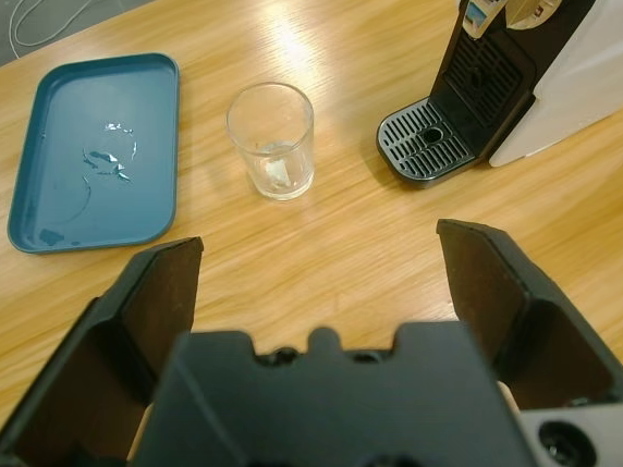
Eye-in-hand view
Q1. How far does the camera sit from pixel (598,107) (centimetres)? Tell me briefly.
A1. Looks like 31 cm.

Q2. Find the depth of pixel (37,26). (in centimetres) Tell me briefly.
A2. Roughly 154 cm from the viewpoint.

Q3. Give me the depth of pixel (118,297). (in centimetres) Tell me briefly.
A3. Somewhere near 8 cm.

